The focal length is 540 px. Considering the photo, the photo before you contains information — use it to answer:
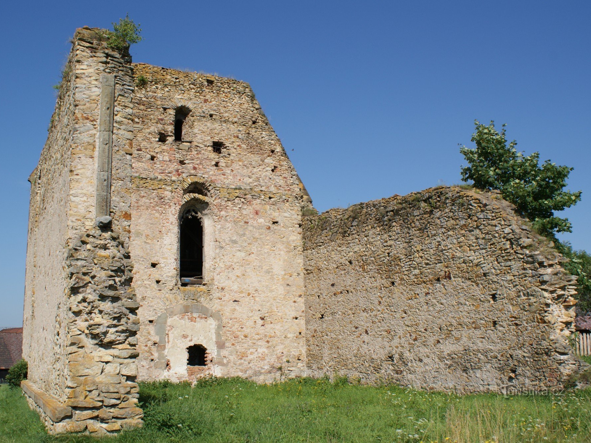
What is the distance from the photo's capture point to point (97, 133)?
10.0 metres

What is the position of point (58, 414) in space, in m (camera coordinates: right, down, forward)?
(-3.11, 2.52, 7.11)

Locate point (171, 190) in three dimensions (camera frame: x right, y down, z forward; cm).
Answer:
(-308, -78, 1348)

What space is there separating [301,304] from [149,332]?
3956 millimetres

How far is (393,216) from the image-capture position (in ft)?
38.9

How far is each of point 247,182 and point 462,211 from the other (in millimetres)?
6128

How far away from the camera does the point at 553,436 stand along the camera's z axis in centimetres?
600

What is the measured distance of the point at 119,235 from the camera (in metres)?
8.58

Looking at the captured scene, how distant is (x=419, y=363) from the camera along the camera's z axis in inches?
428

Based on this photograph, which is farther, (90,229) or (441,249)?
(441,249)

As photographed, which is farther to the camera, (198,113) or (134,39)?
(198,113)

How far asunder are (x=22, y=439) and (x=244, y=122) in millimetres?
9695

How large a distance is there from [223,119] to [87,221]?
5.96m

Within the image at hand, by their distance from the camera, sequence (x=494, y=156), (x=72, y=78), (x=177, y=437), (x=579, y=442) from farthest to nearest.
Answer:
(x=494, y=156)
(x=72, y=78)
(x=177, y=437)
(x=579, y=442)

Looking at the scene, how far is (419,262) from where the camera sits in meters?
11.1

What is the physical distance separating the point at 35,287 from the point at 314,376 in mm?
7384

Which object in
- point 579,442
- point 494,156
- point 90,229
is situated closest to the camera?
point 579,442

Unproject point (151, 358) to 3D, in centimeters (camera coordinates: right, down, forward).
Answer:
(-328, 312, 1237)

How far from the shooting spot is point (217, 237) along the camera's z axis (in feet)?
44.9

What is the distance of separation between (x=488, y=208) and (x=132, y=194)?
8.14 meters

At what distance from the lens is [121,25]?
1180 centimetres

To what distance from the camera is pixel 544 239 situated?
926 centimetres

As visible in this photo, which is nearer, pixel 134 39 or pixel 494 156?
pixel 134 39
